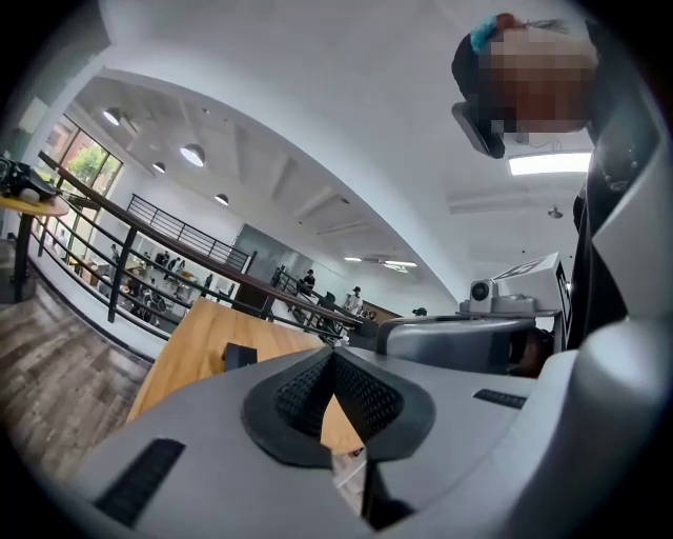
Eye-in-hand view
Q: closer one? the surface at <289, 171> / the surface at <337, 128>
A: surface at <337, 128>
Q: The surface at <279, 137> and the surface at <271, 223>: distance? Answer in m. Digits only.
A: 5.72
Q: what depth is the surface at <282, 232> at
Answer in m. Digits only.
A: 6.56
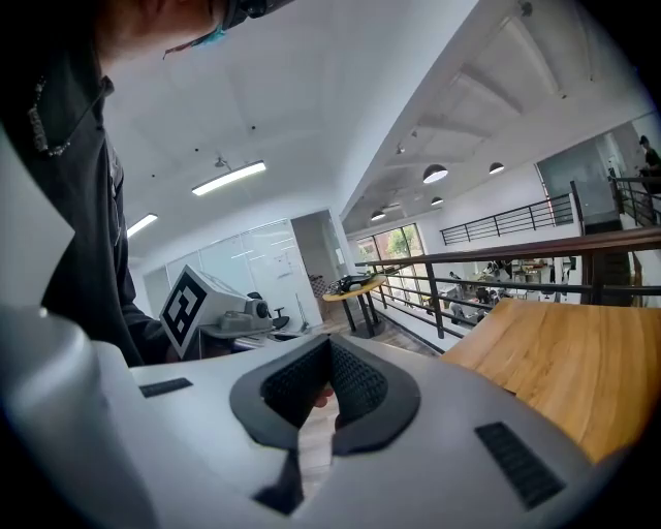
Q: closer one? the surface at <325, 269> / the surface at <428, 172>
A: surface at <428, 172>
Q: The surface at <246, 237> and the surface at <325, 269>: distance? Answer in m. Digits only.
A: 2.83
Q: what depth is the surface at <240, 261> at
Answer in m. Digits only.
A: 3.02
